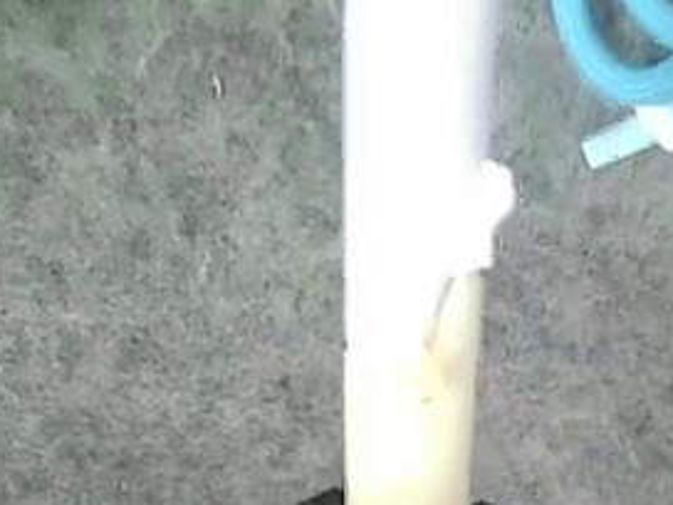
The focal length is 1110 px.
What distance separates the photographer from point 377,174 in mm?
102

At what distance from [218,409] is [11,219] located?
0.162ft

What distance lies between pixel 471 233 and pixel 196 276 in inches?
4.22

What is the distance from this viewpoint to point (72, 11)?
0.192m

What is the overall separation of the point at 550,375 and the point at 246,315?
5.7 centimetres

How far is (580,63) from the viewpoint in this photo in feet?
0.594

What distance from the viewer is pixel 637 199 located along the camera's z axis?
0.626 feet

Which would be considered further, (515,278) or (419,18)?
(515,278)

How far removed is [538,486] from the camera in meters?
0.210

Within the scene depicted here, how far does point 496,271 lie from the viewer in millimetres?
198

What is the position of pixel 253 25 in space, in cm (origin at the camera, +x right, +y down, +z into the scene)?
(-1.3, -3.7, 18.9)

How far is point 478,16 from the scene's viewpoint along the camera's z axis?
0.319 ft

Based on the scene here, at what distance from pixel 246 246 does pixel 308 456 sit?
0.043 metres

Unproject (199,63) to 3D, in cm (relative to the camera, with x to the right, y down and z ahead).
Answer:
(-2.2, -3.1, 19.2)

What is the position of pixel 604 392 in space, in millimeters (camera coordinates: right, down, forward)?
(50, 26, 203)

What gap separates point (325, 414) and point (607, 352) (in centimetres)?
5.4

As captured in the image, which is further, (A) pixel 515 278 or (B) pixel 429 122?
(A) pixel 515 278

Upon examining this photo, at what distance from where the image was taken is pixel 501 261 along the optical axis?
0.197 meters

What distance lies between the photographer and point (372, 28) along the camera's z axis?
0.323 feet

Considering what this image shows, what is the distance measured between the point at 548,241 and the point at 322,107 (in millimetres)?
45

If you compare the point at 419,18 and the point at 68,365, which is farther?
the point at 68,365
